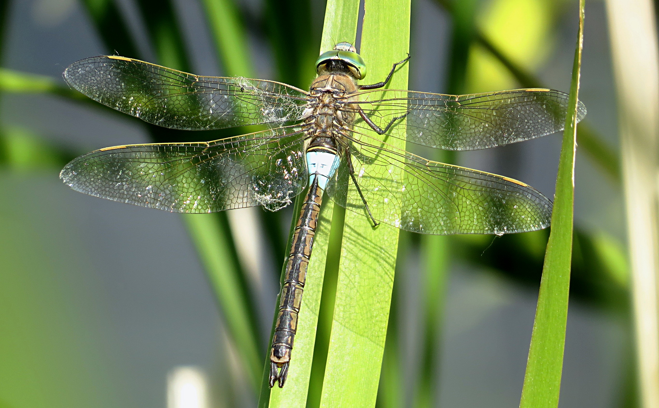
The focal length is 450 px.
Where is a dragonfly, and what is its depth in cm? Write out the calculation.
Location: (313, 153)
Edges: (72, 161), (582, 117)
Apparent size = √((582 − 72)² + (161 − 117)²) = 512 px
Actual size ≈ 9.8 cm
Depth = focal length × actual size / apparent size = 450 × 9.8 / 512 = 8.6 cm
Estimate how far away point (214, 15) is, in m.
0.093
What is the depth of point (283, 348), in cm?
6.9
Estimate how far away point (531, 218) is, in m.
0.077
